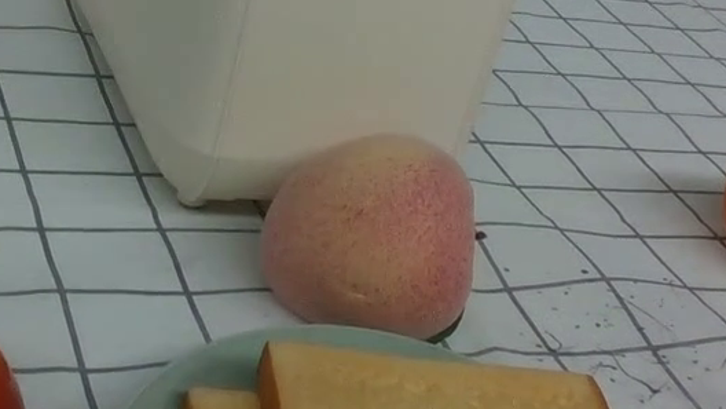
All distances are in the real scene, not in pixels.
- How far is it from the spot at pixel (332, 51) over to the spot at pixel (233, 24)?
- I'd say 0.039 m.
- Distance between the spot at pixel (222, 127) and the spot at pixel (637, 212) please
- I'd say 0.247 m.
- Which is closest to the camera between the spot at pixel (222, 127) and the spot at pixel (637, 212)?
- It looks like the spot at pixel (222, 127) is nearer.
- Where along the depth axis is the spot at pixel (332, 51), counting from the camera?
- It's 0.454 m away.
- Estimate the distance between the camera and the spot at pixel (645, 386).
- Approximately 0.497 m.
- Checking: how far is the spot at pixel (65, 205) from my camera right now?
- It's about 0.480 m away.
